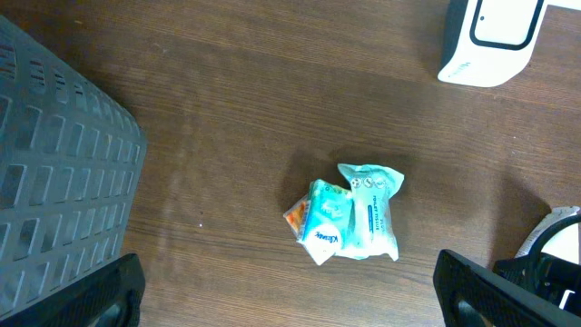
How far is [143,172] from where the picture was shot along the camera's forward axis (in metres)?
0.388

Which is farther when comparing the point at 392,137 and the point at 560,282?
the point at 392,137

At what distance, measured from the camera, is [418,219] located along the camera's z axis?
0.390 m

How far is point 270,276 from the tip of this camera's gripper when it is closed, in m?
0.307

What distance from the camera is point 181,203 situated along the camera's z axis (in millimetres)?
385

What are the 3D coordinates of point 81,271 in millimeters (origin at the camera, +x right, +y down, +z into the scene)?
(-202, 103, 281)

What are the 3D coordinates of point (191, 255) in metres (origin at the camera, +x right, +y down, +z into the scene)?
(-0.129, 0.118, 0.380)

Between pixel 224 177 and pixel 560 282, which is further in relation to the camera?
pixel 224 177

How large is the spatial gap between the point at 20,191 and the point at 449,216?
1.442 feet

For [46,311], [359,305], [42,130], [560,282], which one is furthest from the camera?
[359,305]

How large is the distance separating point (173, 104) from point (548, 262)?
0.423m

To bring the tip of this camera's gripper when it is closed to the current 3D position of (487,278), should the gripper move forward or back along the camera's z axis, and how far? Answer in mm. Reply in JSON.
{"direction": "back", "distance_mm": 21}

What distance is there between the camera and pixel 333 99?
0.401m

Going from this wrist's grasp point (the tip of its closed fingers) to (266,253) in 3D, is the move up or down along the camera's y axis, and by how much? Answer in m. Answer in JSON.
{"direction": "down", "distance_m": 0.083}

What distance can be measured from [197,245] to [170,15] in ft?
1.036

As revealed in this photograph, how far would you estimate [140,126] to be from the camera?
1.284 ft

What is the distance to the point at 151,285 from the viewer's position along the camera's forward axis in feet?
1.234

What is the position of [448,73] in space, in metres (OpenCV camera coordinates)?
(0.208, -0.120, 0.385)

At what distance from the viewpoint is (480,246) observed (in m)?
0.389

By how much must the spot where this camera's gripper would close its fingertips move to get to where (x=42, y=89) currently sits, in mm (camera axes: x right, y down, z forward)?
(-161, -82, 94)

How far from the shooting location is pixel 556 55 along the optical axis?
0.413 m

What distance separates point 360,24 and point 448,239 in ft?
1.036

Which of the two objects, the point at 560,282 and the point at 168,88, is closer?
the point at 560,282

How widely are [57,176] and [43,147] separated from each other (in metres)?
0.030

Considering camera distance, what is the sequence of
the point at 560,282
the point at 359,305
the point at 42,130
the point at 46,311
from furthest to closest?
the point at 359,305
the point at 560,282
the point at 42,130
the point at 46,311

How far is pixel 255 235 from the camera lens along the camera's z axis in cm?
38.4

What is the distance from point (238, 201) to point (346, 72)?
0.748 feet
